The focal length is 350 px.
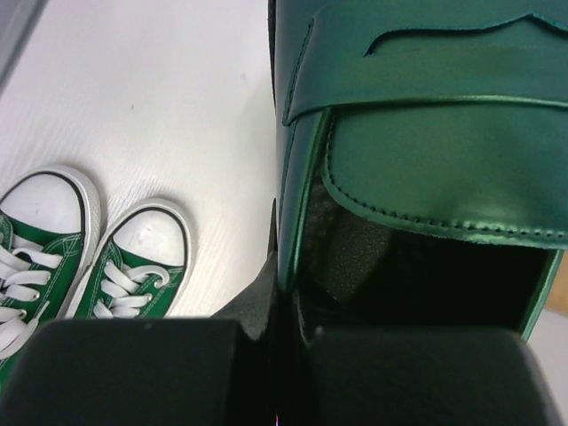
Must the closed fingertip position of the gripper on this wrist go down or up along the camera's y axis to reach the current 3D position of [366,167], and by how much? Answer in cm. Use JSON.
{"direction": "up", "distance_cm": 3.0}

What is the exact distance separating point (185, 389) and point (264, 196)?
378 millimetres

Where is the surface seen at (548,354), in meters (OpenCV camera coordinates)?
(0.406, 0.220, 0.539)

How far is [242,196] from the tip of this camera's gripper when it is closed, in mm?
259

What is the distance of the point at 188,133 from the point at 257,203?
0.11 meters

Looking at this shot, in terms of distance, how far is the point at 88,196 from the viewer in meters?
0.33

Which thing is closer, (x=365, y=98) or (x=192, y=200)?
(x=365, y=98)

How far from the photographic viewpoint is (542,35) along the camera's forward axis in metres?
0.08

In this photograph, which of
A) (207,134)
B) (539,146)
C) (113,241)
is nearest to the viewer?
(539,146)

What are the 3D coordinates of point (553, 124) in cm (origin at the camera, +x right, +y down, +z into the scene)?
(5.8, -2.0, 7.6)

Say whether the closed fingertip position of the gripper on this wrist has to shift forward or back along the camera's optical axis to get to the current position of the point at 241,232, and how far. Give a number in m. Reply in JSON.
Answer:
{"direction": "forward", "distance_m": 0.254}

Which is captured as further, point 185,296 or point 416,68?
point 185,296

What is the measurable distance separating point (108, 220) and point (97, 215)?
24 mm

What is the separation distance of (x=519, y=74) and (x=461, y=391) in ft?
0.25

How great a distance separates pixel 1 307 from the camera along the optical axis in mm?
284

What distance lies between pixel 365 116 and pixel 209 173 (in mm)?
320

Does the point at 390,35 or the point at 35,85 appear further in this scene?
the point at 35,85

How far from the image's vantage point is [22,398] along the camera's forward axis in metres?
0.03

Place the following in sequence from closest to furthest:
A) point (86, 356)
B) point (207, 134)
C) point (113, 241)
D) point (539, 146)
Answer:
point (86, 356) → point (539, 146) → point (113, 241) → point (207, 134)

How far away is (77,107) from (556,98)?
1.301 ft

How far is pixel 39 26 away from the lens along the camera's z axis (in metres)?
0.34

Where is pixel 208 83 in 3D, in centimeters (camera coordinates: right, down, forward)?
(-8.9, -14.4, 38.1)

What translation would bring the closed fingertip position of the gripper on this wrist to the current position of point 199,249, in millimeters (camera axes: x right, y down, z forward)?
(-100, 21, 243)

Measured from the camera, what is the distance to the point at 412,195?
0.267 ft

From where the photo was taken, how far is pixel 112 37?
1.157 ft

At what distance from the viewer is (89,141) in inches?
13.98

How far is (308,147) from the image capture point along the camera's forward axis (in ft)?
0.30
